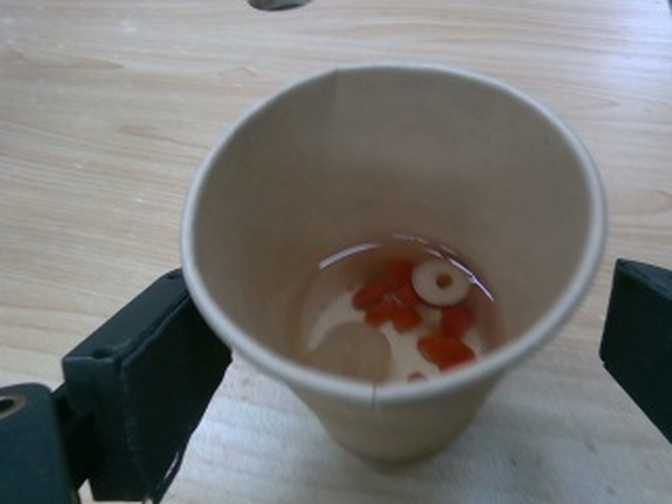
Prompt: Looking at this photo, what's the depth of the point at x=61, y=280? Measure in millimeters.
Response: 184 mm

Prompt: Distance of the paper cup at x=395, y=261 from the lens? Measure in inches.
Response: 6 in

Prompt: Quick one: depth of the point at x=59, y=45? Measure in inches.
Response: 12 in

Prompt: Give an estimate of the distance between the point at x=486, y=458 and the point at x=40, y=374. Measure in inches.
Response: 6 in

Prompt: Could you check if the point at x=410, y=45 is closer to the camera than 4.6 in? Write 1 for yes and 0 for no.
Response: 0

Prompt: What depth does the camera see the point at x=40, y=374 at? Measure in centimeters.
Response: 16 cm

